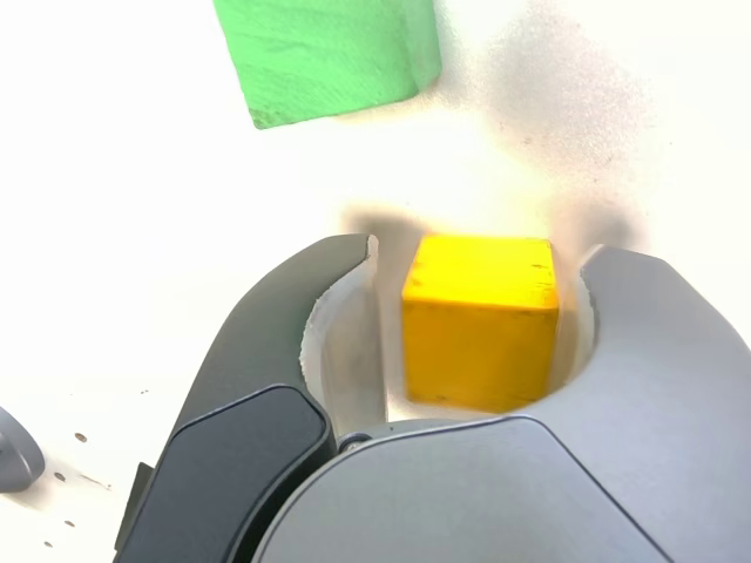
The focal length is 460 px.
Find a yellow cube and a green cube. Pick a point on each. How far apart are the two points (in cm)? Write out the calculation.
Yellow cube: pixel (478, 334), depth ≈ 11.6 cm
Green cube: pixel (329, 54), depth ≈ 9.6 cm
Gap in the image plane ≈ 7.1 cm
Depth gap = 11.6 - 9.6 = 2.0 cm
Distance = sqrt(gap in the image plane^2 + depth gap^2) = sqrt(7.1^2 + 2.0^2) = 7.4 cm
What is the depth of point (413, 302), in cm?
11.8
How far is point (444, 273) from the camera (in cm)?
12.7
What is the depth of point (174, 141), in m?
0.163
